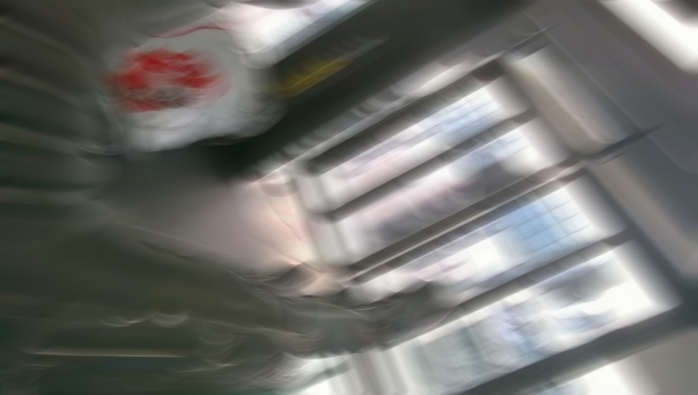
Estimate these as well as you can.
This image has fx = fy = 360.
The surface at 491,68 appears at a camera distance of 3.07 metres.
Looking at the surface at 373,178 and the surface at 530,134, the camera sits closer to the surface at 530,134.
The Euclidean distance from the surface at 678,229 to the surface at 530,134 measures 1.10 metres.
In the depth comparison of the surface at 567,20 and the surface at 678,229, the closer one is the surface at 678,229.
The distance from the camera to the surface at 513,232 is 2.60 metres.
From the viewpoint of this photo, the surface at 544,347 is 2.31 metres away.
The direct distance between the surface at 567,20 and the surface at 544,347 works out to 2.43 metres.
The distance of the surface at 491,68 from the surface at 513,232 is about 1.46 metres.
